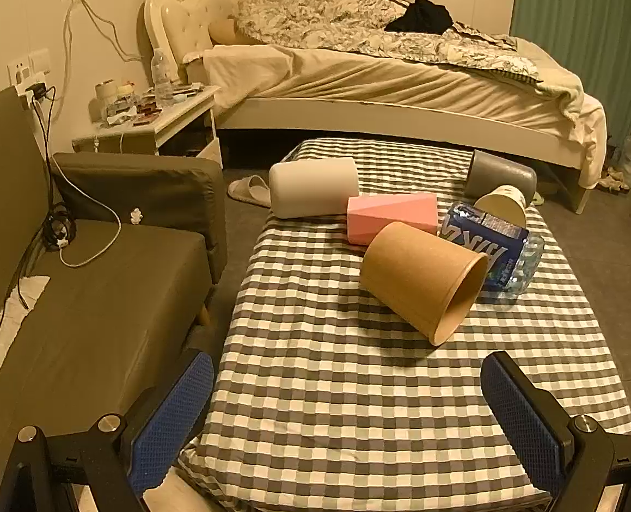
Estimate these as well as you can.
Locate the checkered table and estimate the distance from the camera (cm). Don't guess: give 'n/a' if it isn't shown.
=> (359,403), 24 centimeters
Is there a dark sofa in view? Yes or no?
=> yes
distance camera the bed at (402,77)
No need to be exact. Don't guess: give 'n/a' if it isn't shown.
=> 115 centimeters
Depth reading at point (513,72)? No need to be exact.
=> 100 centimeters
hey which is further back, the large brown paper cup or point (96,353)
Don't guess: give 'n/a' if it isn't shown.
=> point (96,353)
